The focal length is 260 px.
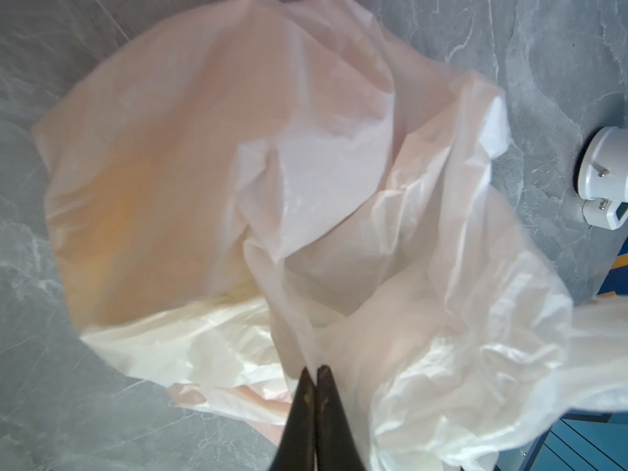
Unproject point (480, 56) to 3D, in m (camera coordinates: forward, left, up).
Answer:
(0.224, -0.144, 0.145)

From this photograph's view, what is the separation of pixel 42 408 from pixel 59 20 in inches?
8.46

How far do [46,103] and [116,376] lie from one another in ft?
0.539

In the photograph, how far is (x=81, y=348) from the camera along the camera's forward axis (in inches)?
6.84

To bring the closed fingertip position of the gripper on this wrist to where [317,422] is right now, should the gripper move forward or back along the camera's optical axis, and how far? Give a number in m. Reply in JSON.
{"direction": "back", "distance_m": 0.026}

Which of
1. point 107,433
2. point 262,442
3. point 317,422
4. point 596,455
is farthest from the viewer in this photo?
point 596,455

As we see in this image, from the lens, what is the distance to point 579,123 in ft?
1.018

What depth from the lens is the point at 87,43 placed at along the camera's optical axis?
13.0cm

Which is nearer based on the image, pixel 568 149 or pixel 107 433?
pixel 107 433

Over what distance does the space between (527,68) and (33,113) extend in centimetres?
37.8

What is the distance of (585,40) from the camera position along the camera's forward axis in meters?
0.270

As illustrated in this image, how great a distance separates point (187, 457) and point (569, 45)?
0.520 metres

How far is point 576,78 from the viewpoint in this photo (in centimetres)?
28.3

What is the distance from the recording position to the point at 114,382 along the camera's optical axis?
18.9 cm

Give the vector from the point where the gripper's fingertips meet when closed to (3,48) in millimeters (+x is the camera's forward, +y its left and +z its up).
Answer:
(25, 142, 130)

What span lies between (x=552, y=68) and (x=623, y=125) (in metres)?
0.195

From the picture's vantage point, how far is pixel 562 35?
25.5 cm

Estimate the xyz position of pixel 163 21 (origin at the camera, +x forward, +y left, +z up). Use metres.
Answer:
(0.135, 0.077, 0.104)

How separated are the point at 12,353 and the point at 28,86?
0.143 meters

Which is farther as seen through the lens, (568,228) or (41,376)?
(568,228)

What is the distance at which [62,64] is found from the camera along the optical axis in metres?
0.129

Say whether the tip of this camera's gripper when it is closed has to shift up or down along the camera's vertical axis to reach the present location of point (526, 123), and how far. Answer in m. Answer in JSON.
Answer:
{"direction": "up", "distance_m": 0.160}

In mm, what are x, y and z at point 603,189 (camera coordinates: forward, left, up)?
(319, -355, 53)

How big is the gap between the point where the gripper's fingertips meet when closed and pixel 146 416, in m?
0.190

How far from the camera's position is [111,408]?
0.194m

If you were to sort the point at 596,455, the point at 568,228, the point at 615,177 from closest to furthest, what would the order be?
the point at 615,177
the point at 568,228
the point at 596,455
